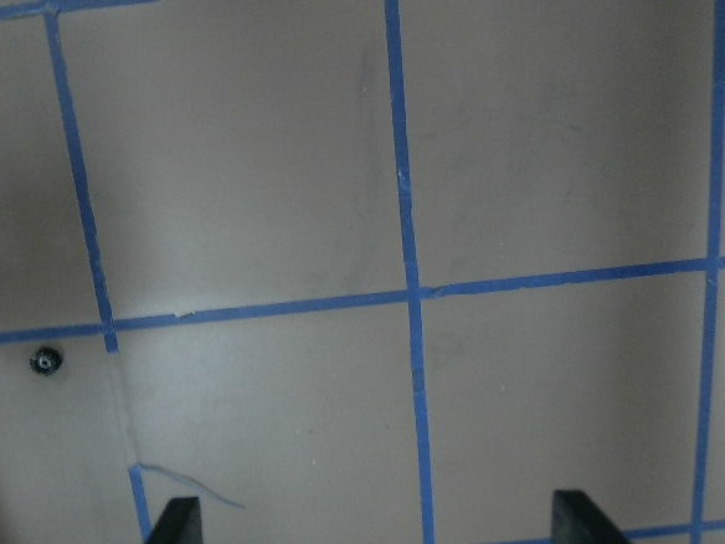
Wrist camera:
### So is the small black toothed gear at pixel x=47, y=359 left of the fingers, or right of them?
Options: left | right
left

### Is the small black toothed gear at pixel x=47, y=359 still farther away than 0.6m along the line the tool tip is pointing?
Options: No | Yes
No

